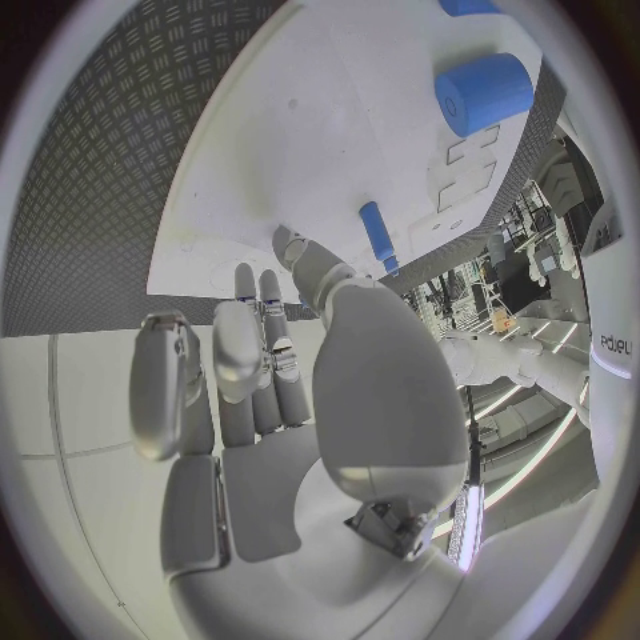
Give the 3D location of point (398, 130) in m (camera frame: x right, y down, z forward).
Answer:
(0.056, -0.101, 0.086)

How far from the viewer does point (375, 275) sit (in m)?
0.334

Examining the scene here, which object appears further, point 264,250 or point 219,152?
point 264,250

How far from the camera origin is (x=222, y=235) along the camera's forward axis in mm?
130

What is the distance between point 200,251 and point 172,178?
0.221 feet

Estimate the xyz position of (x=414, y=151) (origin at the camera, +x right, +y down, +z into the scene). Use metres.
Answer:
(0.076, -0.103, 0.101)

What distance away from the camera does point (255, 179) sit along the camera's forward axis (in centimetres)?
9.7

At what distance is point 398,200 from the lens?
0.501 feet

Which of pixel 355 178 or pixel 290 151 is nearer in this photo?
pixel 290 151

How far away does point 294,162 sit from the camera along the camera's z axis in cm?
9.5

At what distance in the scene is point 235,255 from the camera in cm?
15.9

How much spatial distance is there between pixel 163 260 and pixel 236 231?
7.2 centimetres

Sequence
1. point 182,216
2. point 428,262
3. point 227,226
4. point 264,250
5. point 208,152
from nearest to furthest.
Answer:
point 208,152 < point 182,216 < point 227,226 < point 264,250 < point 428,262

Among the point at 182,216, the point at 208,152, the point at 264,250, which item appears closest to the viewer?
the point at 208,152

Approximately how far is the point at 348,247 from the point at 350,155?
0.116 metres

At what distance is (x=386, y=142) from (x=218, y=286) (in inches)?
8.08

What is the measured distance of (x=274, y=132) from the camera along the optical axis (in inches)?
2.95

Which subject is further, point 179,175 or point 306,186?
point 306,186

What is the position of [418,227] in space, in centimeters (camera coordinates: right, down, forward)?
(13.9, -9.8, 20.4)

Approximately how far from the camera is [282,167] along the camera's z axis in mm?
96

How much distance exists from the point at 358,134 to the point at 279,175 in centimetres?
5.4

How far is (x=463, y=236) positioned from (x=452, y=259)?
169mm

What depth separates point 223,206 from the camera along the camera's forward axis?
0.106 meters
